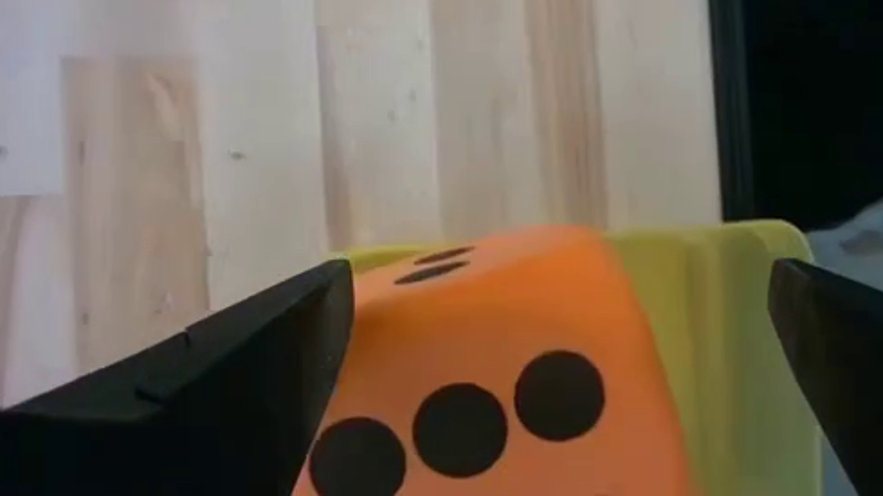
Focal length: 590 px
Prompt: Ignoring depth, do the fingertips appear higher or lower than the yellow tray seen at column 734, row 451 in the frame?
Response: In the frame, the fingertips appear higher than the yellow tray seen at column 734, row 451.

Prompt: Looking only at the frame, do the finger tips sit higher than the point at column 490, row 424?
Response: Yes.

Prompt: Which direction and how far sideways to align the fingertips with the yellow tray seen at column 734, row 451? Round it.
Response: 9 centimeters right, approximately.

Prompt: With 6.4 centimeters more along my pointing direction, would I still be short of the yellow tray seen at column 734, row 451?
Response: yes

